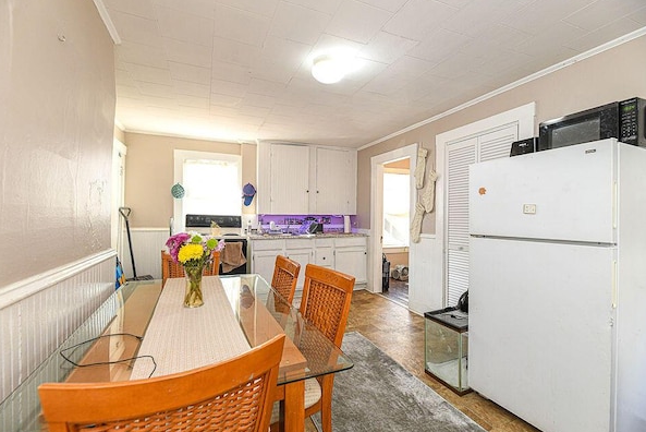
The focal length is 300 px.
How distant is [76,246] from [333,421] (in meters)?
1.73

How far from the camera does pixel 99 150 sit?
1.80 metres

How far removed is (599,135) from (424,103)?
169 centimetres

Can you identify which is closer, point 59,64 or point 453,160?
point 59,64

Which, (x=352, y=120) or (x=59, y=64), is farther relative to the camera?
(x=352, y=120)

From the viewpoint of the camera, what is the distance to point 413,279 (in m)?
3.93

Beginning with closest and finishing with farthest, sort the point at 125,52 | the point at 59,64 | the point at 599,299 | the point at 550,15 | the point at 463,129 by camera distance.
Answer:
the point at 59,64
the point at 599,299
the point at 550,15
the point at 125,52
the point at 463,129

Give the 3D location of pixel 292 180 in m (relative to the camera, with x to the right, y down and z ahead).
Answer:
(-0.50, -0.58, 4.93)

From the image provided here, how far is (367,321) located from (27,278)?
3146 millimetres

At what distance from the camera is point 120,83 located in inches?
107

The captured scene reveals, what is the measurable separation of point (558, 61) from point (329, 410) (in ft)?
9.48

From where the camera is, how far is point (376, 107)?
3302 mm

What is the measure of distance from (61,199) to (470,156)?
3.28 meters

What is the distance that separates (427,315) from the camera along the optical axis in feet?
8.09

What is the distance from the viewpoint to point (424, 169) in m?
3.76

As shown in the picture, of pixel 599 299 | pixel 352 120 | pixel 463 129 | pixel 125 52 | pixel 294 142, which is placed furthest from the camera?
pixel 294 142

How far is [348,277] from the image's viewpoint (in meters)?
1.48

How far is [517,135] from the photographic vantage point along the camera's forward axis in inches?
106

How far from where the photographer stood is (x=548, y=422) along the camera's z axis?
5.60 feet

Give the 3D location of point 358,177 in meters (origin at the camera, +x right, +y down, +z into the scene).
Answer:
(0.63, -0.68, 5.36)

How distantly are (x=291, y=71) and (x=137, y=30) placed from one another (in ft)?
3.53

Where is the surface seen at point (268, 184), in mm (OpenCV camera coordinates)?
(-871, -493, 4801)

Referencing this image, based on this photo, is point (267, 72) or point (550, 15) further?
point (267, 72)
